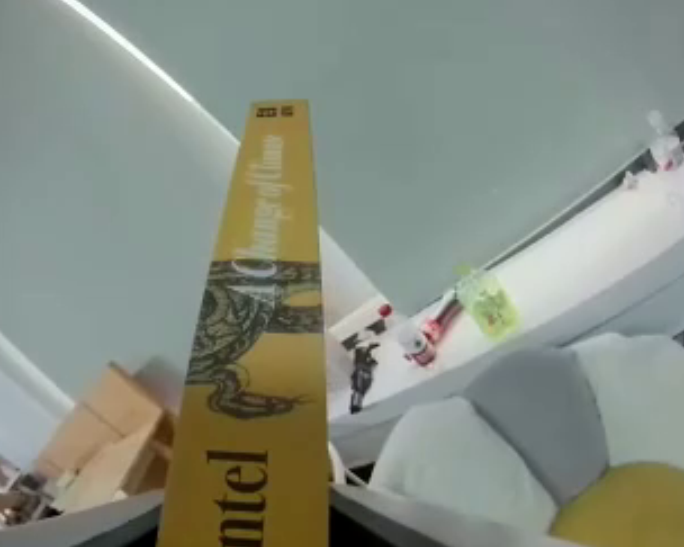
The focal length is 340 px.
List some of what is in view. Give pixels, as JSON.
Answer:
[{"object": "egg-shaped cushion", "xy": [653, 505]}]

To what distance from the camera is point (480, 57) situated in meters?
0.68

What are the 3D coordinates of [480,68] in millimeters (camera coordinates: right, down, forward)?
(308, -438, 687)

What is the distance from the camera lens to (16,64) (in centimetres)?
68.4

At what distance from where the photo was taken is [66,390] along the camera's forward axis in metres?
1.39

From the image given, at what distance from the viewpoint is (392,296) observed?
96.0 cm

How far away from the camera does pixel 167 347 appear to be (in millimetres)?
1178

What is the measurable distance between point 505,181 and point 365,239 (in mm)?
366

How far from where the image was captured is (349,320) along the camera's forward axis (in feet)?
3.82

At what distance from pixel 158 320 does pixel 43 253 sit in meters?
0.55

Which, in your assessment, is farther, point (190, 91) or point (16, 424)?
point (16, 424)

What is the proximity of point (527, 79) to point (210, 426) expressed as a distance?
0.89 metres

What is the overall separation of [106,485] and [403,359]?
3.609 feet

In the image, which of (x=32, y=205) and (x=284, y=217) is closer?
(x=284, y=217)

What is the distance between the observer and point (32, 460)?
1726mm

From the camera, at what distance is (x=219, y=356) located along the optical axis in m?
0.09

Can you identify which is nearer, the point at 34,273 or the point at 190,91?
the point at 190,91

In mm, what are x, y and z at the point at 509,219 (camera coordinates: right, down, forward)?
(417, -137, 836)
